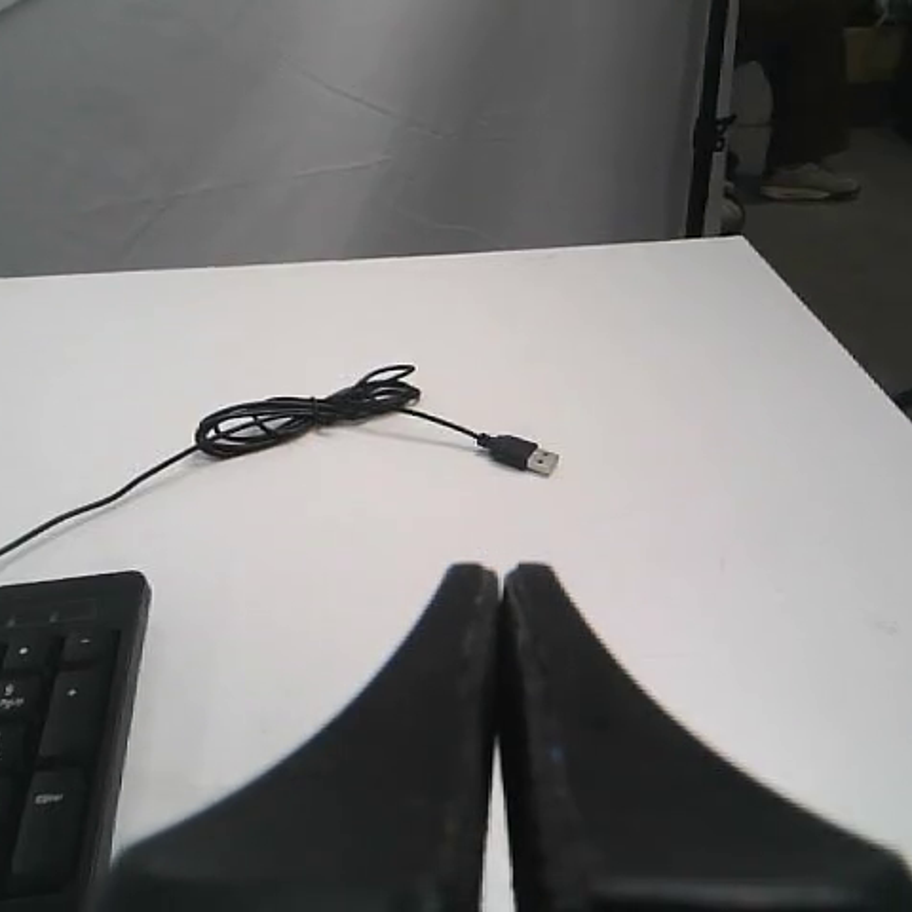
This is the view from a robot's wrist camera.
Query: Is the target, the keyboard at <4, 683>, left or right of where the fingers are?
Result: left
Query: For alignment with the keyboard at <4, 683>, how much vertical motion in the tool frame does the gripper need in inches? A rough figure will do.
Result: 5 down
